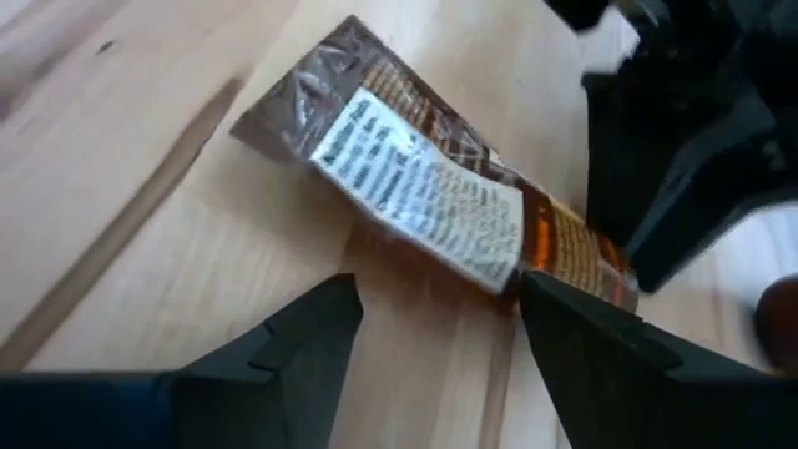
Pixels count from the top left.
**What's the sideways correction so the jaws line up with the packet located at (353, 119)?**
2.1cm left.

